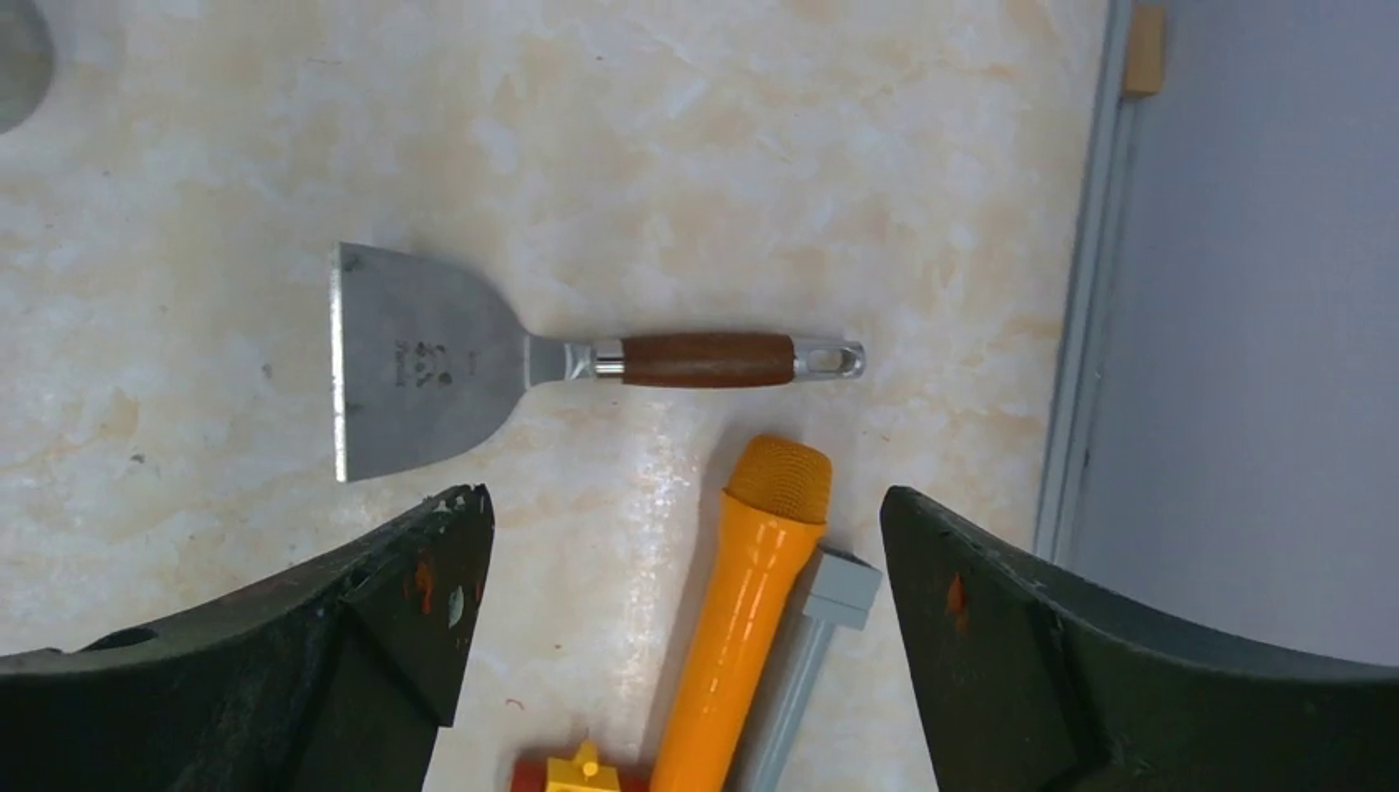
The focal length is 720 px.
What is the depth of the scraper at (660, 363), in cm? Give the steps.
True span ≈ 22.4 cm
Edge pixels: (334, 363), (863, 363)
Span in the image = 863 - 334 = 529 px
Distance from the camera = focal length × true span / span in the image = 720 × 22.4 / 529 = 30.5 cm
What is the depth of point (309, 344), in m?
0.296
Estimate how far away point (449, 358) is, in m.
0.294
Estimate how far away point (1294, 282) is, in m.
0.317
